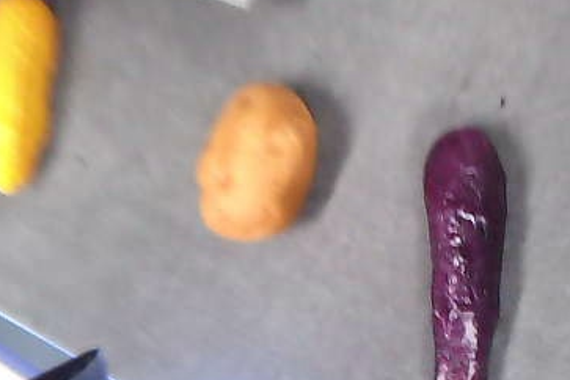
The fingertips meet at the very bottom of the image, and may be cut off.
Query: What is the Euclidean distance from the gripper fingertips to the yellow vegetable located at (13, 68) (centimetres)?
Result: 41.2 cm.
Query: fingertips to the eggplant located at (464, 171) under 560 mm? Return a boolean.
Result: True
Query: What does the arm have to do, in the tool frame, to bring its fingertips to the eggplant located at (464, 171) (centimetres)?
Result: Right by 5.4 cm / down by 3.1 cm / forward by 23.6 cm.
